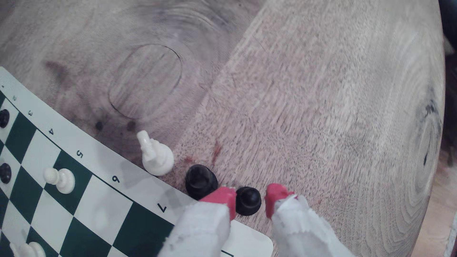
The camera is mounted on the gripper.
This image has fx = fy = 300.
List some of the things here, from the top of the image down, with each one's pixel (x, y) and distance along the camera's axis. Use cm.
- white chess piece: [158, 159]; 17.0 cm
- white chess piece: [63, 179]; 16.9 cm
- black chess piece: [200, 181]; 15.7 cm
- green white chessboard: [115, 208]; 17.6 cm

